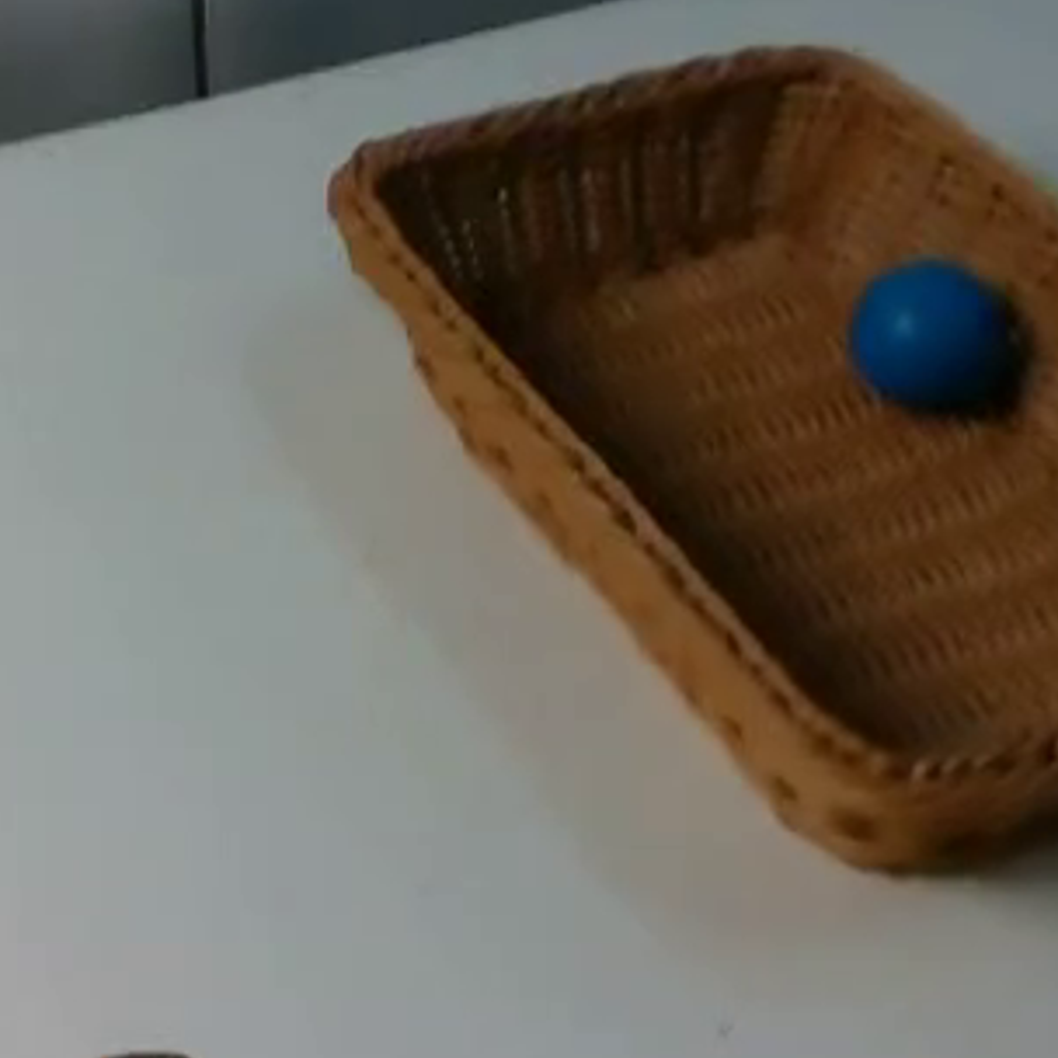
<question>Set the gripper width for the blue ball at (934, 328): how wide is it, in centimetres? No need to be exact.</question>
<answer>About 5 cm across.</answer>
